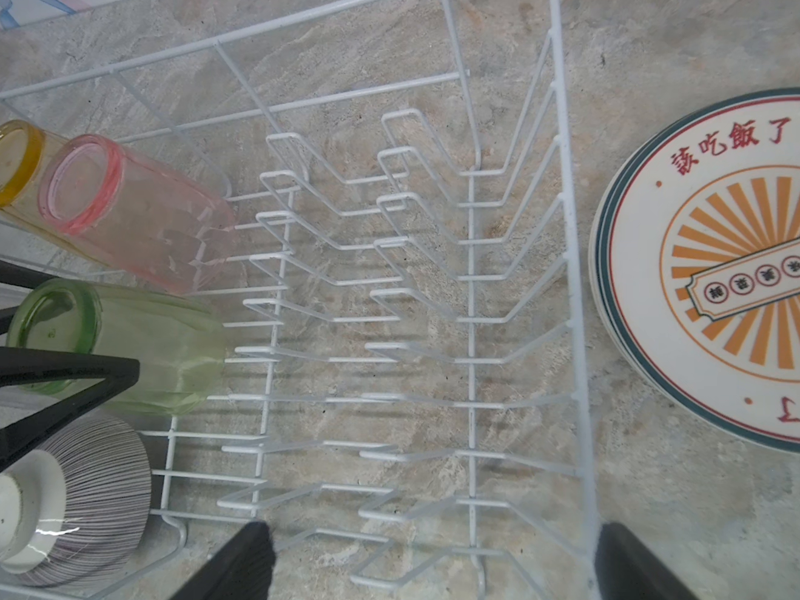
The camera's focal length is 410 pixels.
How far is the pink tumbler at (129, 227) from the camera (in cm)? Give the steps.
Real span ≈ 6.9 cm
Edges: (112, 262), (161, 165)
Apparent span = √((161 − 112)² + (262 − 165)²) = 109 px
Depth = focal length × real span ÷ apparent span = 410 × 6.9 ÷ 109 = 26.0 cm
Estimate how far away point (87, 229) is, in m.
0.249
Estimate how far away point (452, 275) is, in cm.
29.2
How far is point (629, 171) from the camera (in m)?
0.239
